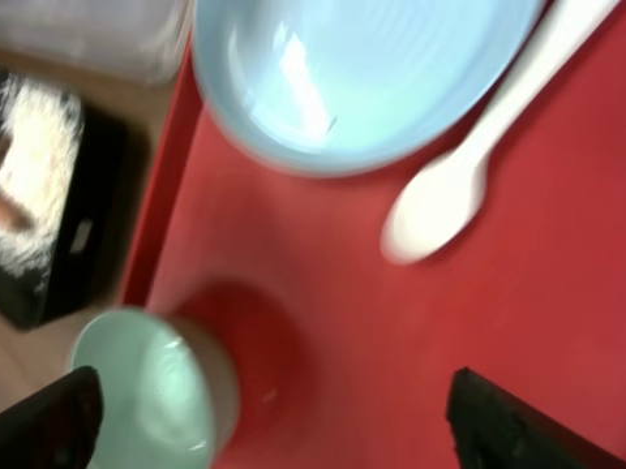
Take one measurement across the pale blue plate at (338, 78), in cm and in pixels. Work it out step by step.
Actual span: about 15.8 cm
Edges: (201, 87), (489, 87)
Apparent span = 489 - 201 = 288 px
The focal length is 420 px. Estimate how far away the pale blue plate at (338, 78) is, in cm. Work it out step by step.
Distance = focal length * actual span / apparent span = 420 * 15.8 / 288 = 23.0 cm
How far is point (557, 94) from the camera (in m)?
0.187
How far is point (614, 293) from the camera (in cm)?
17.8
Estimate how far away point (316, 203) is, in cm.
24.3
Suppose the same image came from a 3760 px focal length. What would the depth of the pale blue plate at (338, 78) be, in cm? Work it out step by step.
Distance = focal length * actual span / apparent span = 3760 * 15.8 / 288 = 206.3 cm
